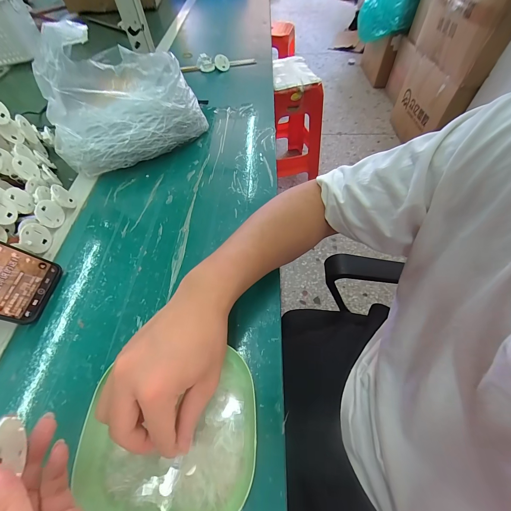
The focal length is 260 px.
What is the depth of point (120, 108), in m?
0.354
